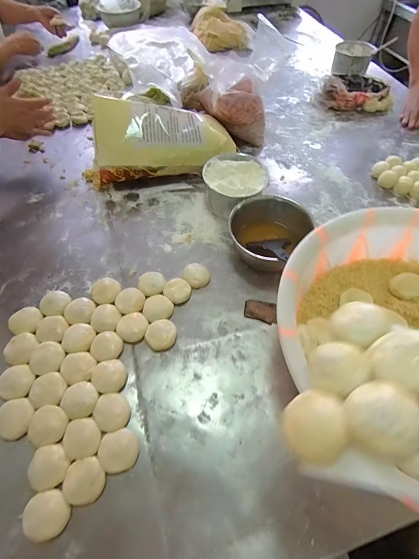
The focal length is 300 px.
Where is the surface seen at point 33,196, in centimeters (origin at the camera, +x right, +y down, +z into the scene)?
(-45.7, -21.5, 79.1)

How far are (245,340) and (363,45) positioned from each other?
1250mm

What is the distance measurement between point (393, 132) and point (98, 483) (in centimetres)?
118.9

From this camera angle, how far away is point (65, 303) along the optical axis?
2.035 ft

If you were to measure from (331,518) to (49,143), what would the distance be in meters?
1.105

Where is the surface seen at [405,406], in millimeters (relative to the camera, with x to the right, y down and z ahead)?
(153, 99, 235)

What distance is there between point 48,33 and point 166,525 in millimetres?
1627

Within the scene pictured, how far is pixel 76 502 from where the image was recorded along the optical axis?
0.445 meters

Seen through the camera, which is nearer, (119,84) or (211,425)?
(211,425)

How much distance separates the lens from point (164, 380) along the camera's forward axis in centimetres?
54.8

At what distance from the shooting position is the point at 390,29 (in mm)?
1903

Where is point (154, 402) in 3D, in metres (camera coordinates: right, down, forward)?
(-0.096, 0.213, 0.526)

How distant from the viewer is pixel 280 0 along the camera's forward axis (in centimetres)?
144.5

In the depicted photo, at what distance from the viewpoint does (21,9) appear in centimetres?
109.4

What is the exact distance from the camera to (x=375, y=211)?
0.543m

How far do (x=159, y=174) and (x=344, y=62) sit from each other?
830 millimetres

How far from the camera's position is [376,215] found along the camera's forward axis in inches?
21.63

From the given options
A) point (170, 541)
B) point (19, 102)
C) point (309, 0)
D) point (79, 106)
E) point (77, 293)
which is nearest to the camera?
point (170, 541)

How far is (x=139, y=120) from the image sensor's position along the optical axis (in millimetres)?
749

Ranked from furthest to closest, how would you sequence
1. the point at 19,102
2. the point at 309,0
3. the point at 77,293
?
the point at 309,0
the point at 19,102
the point at 77,293

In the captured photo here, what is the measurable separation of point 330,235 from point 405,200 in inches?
16.52

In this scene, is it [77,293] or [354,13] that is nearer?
[77,293]

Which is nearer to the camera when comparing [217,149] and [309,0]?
[217,149]
